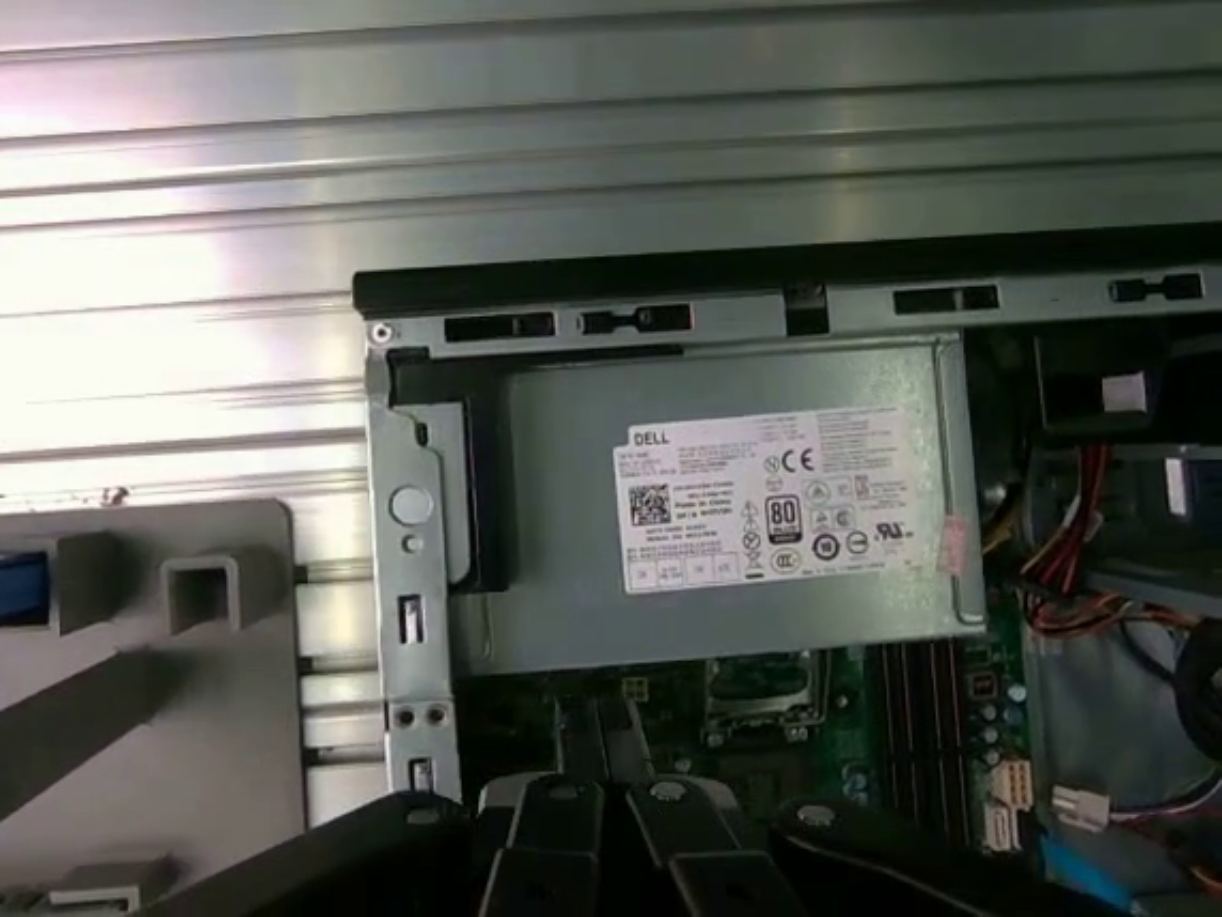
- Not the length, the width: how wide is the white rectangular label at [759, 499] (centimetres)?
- 4.2 centimetres.
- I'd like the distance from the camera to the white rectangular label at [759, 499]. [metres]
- 0.215 metres.
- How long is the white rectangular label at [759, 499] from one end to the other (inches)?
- 3.0 inches.
